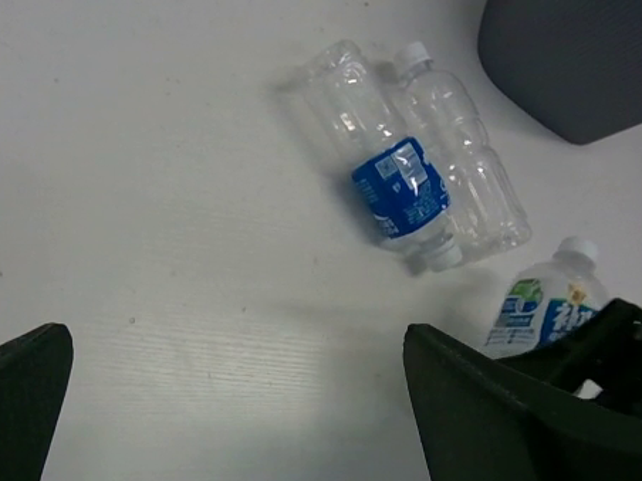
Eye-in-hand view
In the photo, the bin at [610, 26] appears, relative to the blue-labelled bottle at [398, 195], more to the right.
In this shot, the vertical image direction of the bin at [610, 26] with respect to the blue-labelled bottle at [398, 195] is up.
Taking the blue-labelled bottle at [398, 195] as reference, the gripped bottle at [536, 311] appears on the right side in the photo.
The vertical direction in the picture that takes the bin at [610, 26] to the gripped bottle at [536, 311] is down.
